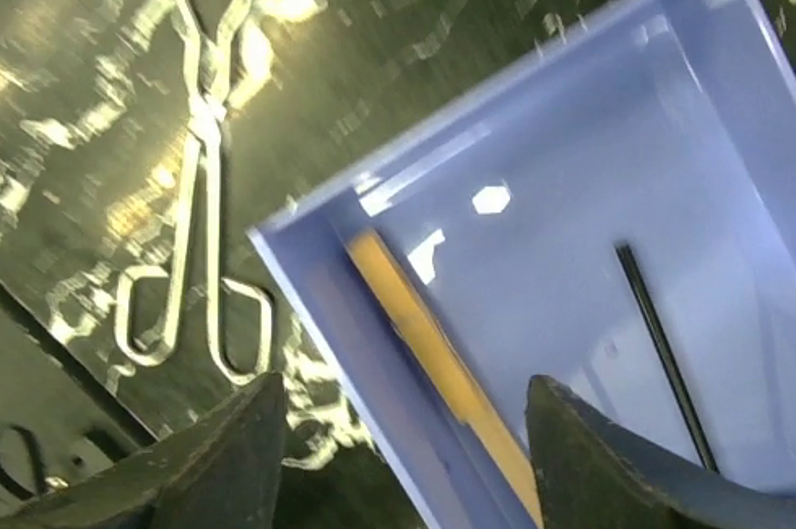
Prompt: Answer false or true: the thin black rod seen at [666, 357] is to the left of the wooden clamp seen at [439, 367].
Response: false

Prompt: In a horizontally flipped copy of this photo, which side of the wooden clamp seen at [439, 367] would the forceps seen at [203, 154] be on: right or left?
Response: right

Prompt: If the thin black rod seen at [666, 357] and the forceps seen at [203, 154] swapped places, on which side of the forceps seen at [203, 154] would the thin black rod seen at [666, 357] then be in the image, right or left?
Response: left

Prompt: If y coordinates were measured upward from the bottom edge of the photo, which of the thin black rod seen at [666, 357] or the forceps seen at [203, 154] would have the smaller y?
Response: the thin black rod

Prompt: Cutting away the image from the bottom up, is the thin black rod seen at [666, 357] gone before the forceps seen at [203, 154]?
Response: yes

